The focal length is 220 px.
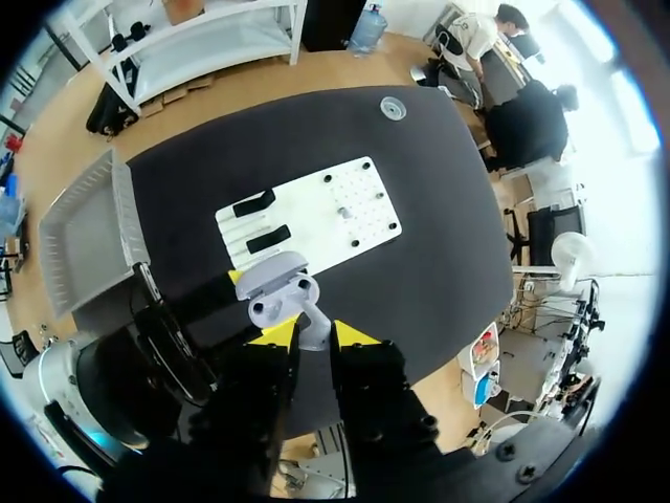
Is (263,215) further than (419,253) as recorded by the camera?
No

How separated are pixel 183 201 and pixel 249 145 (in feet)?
0.51

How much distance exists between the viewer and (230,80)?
3.496ft

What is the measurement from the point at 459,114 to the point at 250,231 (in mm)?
638

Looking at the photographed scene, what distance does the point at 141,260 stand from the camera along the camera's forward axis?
0.28m

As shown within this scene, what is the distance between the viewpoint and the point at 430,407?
1109 millimetres

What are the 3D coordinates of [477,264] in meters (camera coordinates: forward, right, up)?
(0.447, 0.384, -0.050)

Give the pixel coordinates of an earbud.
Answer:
[312,327]

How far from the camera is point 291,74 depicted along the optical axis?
1144mm

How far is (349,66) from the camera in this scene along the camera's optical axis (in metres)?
1.23

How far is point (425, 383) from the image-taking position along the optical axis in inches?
43.79

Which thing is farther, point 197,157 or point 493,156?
point 493,156

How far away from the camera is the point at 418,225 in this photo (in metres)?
0.41

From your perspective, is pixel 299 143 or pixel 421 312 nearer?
pixel 299 143

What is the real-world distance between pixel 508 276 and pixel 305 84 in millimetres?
1474

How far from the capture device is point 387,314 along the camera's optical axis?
391mm

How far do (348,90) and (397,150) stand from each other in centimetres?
17.5

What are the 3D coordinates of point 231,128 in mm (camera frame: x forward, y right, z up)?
(350, -169, 218)
